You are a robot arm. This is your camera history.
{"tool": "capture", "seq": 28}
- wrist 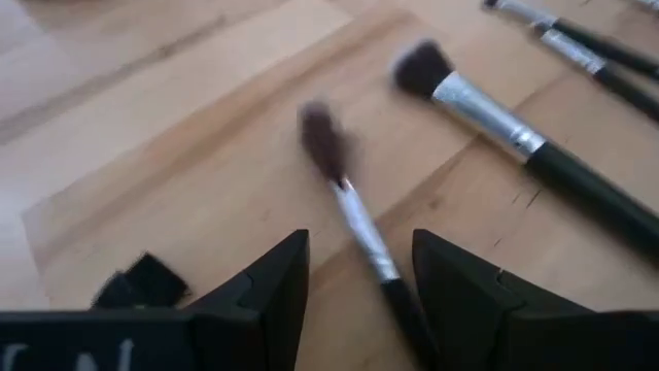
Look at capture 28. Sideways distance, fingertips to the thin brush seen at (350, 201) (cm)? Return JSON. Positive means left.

{"left_cm": 0.4}

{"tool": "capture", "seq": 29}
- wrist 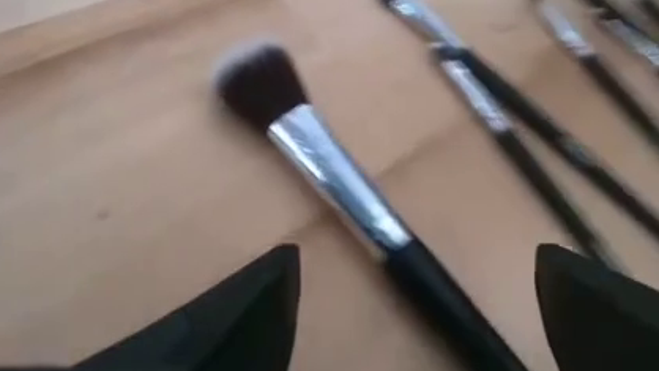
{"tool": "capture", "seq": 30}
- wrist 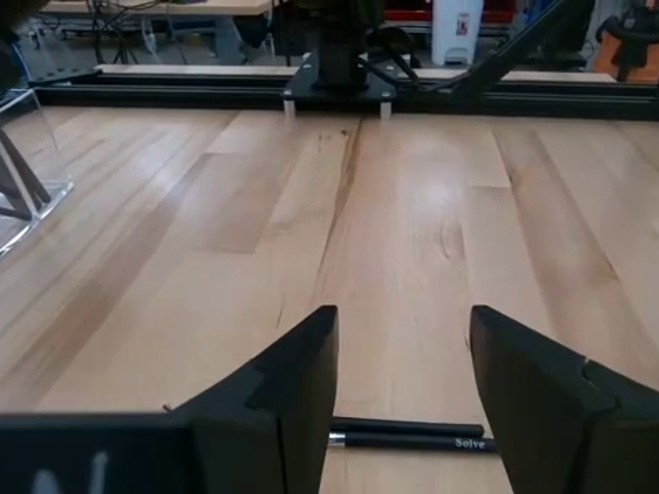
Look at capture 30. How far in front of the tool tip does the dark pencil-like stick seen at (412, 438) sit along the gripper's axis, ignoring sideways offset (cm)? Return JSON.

{"answer_cm": 5.3}

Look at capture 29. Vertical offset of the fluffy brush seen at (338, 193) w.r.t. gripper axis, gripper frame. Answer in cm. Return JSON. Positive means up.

{"up_cm": 1.0}

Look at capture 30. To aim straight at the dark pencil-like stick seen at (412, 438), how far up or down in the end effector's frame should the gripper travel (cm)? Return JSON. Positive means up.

{"up_cm": -8.3}

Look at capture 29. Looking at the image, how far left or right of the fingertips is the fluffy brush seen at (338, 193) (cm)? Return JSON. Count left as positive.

{"left_cm": 1.9}

